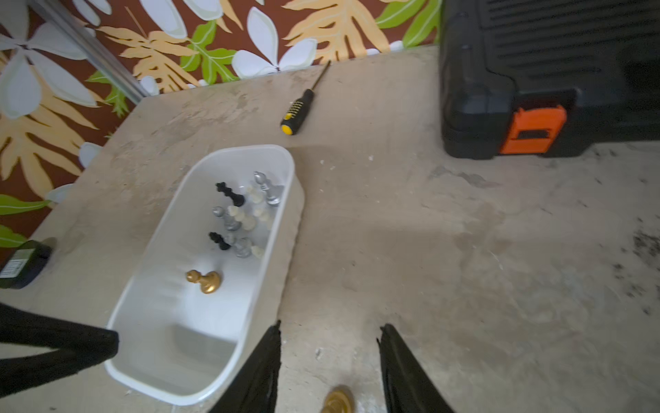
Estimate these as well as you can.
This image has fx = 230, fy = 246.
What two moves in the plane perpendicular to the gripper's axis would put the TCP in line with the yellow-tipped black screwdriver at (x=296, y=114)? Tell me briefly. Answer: 54 millimeters to the left and 44 millimeters up, roughly.
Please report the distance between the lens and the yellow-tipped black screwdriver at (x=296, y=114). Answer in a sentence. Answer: That's 372 millimeters.
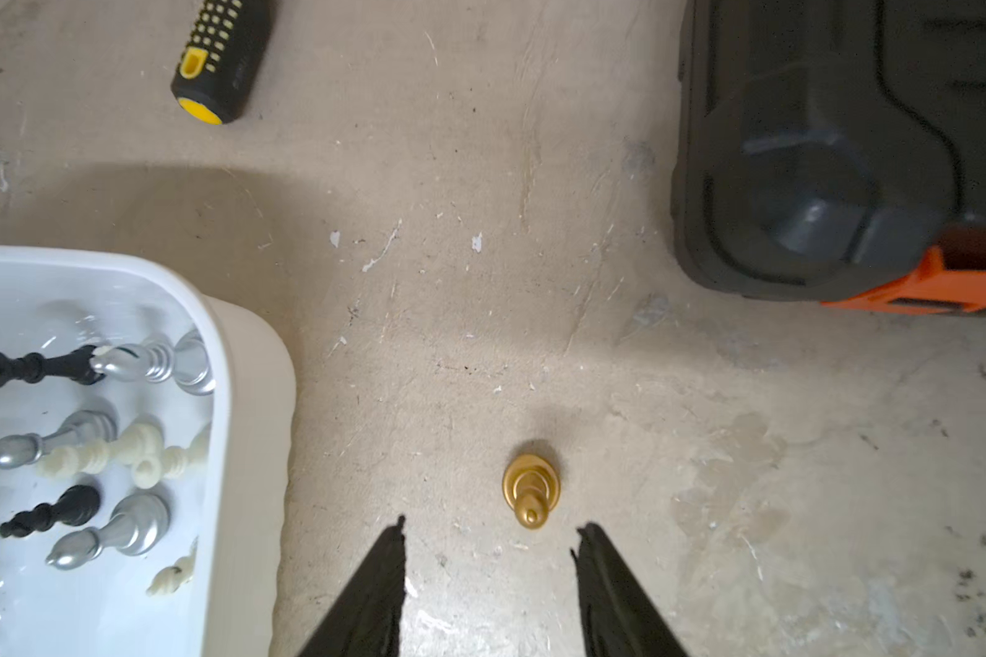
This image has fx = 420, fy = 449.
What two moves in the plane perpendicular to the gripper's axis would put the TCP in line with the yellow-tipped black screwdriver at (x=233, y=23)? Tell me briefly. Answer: 124 millimeters to the left and 114 millimeters up, roughly.
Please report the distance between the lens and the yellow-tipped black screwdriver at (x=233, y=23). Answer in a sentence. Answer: That's 198 millimeters.
